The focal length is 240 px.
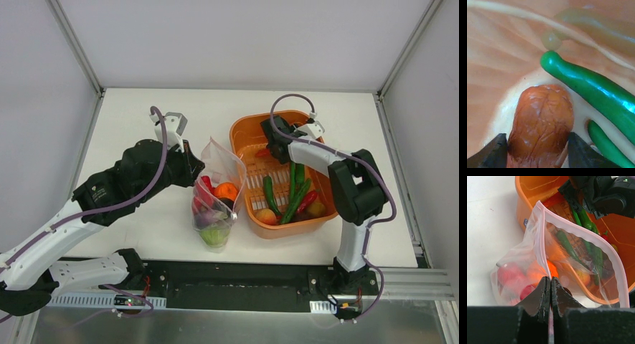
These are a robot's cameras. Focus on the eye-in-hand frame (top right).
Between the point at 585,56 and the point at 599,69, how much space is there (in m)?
0.013

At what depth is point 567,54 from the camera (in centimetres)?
16.2

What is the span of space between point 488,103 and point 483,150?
82 millimetres

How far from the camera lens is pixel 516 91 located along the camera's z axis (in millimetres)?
176

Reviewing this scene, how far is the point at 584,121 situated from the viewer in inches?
6.45

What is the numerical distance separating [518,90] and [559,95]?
0.158ft

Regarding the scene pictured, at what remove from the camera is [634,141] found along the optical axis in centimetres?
14.7

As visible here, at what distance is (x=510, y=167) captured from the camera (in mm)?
131

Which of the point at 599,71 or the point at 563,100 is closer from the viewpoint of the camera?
the point at 563,100

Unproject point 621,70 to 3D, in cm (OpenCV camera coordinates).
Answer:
(4.5, -0.9, 15.6)

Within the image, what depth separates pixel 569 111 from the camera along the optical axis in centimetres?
13.8

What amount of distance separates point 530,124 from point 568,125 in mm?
23

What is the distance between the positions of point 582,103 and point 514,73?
5.3 centimetres

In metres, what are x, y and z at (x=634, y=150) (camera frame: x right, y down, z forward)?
(0.054, 0.043, 0.153)

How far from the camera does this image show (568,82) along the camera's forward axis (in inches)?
5.82

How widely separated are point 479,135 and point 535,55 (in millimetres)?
76

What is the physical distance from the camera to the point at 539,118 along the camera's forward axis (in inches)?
5.01

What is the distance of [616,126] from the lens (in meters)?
0.149

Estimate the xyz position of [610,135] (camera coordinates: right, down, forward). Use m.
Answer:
(0.039, 0.035, 0.159)

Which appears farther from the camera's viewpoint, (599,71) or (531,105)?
(599,71)
